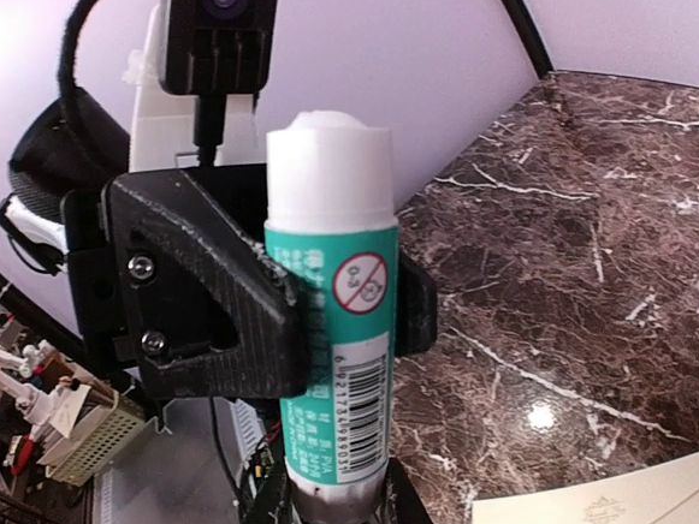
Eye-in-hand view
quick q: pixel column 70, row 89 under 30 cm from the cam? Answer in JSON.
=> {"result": true}
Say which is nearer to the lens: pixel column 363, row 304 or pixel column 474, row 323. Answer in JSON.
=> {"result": "pixel column 363, row 304"}
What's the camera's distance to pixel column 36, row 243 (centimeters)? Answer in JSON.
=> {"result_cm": 35.3}
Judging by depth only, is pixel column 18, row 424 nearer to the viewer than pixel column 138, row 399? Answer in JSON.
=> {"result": false}
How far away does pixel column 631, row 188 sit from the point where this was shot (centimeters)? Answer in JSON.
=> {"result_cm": 41.2}
